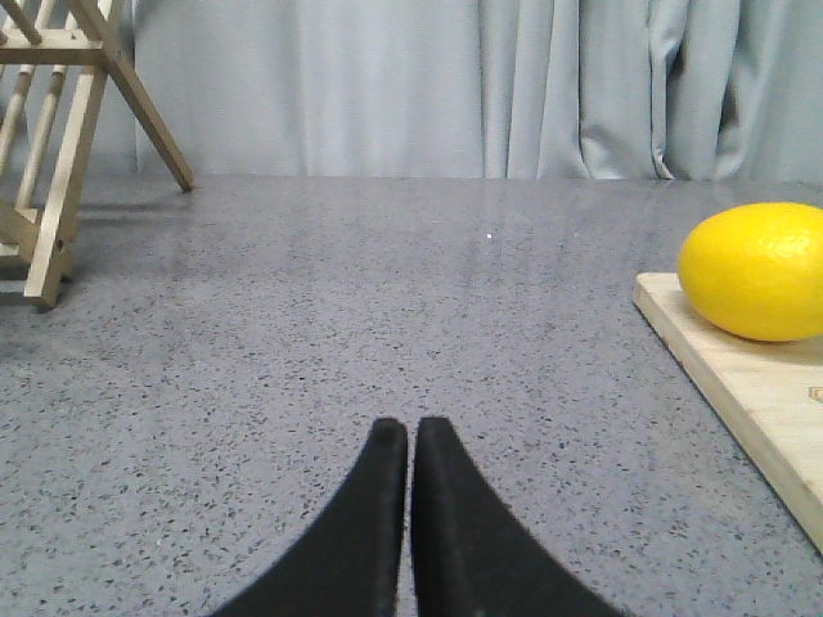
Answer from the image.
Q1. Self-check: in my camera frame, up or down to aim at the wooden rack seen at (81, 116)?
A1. up

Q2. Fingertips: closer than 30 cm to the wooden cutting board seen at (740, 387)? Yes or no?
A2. yes

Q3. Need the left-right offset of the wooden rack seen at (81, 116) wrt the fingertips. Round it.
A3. 21 cm to the left

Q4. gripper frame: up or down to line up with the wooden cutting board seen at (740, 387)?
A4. down

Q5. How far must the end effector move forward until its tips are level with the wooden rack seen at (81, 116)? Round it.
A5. 33 cm

